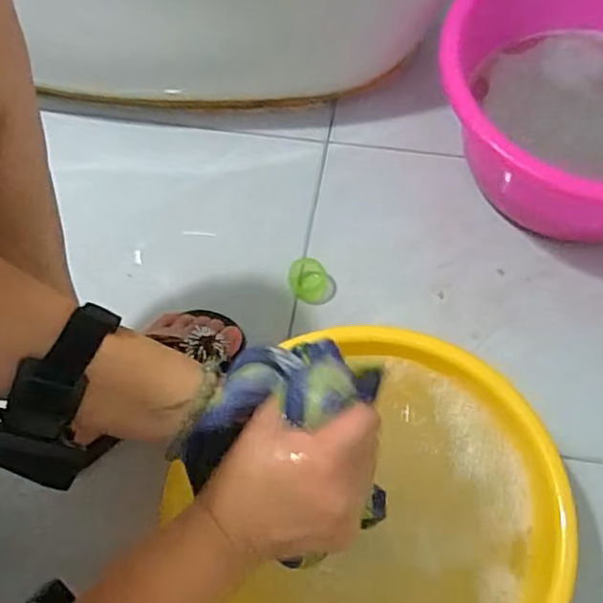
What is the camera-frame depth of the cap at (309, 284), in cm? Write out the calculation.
Edges: (287, 281), (335, 281)
Actual span parallel to the image plane ≈ 5.9 cm
Apparent span = 335 − 287 = 48 px
Focal length ≈ 590 px
Distance from the camera = focal length × actual span / apparent span = 590 × 5.9 / 48 = 72.5 cm
